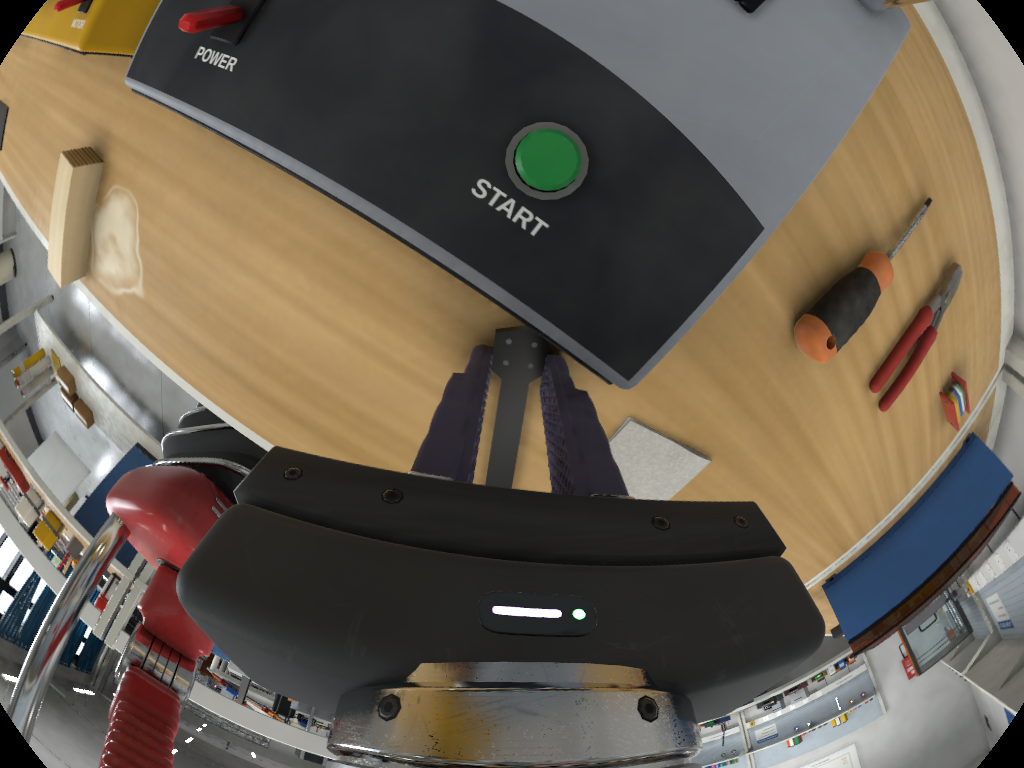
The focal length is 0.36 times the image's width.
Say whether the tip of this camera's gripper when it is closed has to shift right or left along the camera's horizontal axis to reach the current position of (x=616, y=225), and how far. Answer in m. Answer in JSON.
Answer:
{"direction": "right", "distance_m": 0.031}

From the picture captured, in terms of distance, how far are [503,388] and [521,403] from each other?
0.049 feet

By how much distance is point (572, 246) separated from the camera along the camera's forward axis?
11.0cm

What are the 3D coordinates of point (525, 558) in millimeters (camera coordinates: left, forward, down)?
(-2, 62, 32)

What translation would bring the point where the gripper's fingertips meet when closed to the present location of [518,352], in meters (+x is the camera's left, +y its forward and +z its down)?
(-0.001, -0.009, -0.009)

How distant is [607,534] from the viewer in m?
0.07

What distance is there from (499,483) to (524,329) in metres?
0.12

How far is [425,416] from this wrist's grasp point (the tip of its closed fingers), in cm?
6.9

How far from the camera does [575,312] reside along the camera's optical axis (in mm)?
121

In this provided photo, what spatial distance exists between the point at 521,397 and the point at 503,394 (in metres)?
0.01

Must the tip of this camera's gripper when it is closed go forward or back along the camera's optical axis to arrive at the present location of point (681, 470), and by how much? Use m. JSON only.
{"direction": "forward", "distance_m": 0.041}

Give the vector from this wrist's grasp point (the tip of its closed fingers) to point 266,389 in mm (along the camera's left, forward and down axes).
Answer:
(180, 14, 12)

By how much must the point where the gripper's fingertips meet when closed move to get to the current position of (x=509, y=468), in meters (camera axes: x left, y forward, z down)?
(0.005, 0.035, 0.066)

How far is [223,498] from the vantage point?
16.57 inches

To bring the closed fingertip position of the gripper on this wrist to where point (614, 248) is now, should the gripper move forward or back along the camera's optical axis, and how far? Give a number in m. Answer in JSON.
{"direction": "back", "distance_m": 0.099}

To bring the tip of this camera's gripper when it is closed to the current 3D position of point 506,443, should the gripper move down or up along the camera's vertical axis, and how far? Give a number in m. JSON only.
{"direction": "down", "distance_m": 0.047}

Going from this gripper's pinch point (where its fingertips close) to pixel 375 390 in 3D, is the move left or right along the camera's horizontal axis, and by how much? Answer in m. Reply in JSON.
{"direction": "left", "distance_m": 0.090}

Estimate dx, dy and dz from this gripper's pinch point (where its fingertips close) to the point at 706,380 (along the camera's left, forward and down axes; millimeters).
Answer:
(-124, 6, 6)

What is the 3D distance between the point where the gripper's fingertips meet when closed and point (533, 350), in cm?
1.6

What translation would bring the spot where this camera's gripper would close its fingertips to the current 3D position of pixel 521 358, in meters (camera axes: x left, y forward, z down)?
(-0.002, -0.007, -0.006)
